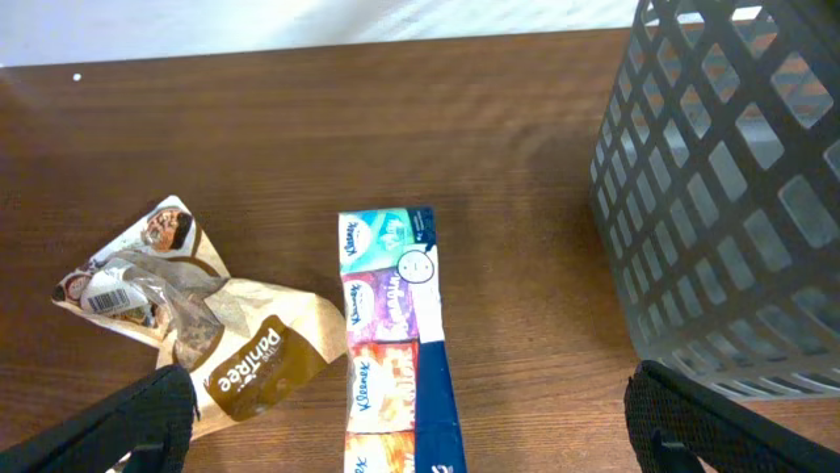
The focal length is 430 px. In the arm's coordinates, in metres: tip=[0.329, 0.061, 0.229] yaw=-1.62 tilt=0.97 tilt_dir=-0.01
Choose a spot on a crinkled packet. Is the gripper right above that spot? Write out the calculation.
Crinkled packet: at (252, 333)
Going straight down, the gripper lands at: (432, 444)
Error right in the image ≈ -0.129 m
Error up in the image ≈ 0.071 m
Image right, in the arm's axes = (cos(yaw), sin(yaw)) = (cos(-1.62), sin(-1.62)) = (-0.049, -0.999)
Image up, in the arm's axes = (-sin(yaw), cos(yaw)) = (0.999, -0.049)
Move = error right * image right + error up * image up = -0.129 * (-0.049, -0.999) + 0.071 * (0.999, -0.049) = (0.077, 0.125) m
New position = tip + move = (0.329, 0.061) + (0.077, 0.125) = (0.406, 0.186) m
Length of the move = sqrt(0.077^2 + 0.125^2) = 0.147 m
Lined up (within 0.02 m)? 0.147 >= 0.02, so no
